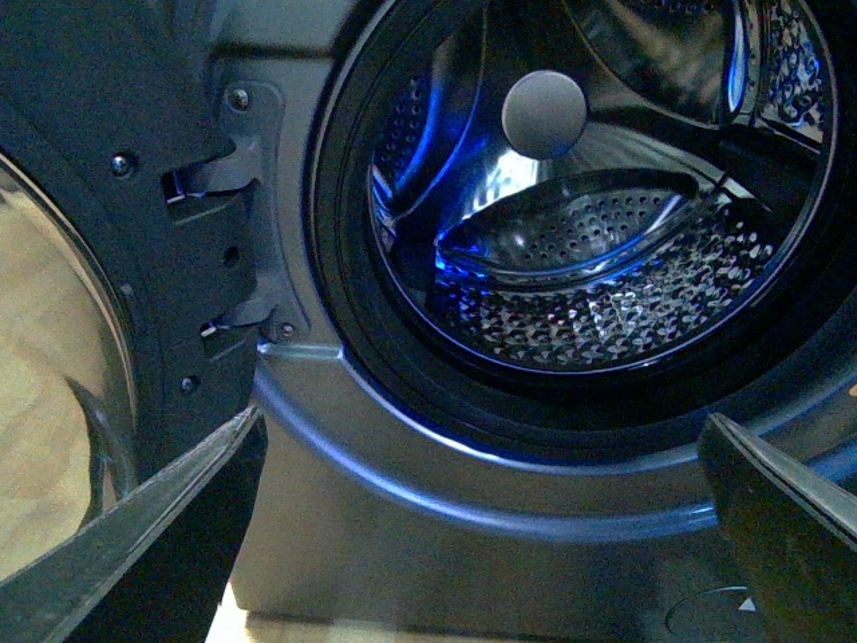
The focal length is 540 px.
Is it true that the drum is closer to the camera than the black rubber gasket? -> No.
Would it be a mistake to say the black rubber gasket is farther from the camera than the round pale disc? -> Yes.
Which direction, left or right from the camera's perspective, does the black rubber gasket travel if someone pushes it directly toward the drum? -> Right.
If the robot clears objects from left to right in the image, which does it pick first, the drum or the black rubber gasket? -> The black rubber gasket.
